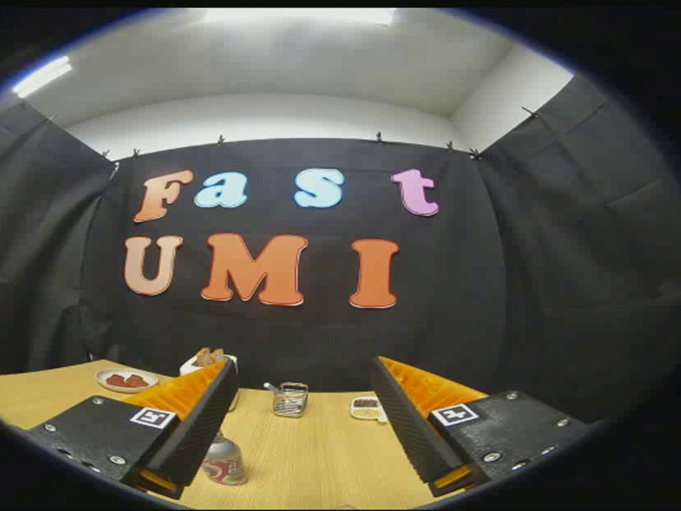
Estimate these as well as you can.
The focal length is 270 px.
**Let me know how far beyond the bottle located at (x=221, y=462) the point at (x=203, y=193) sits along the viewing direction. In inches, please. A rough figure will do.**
roughly 28 inches

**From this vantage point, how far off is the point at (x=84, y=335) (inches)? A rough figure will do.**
roughly 26 inches

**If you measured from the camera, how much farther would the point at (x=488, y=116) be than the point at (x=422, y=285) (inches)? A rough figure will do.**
roughly 24 inches

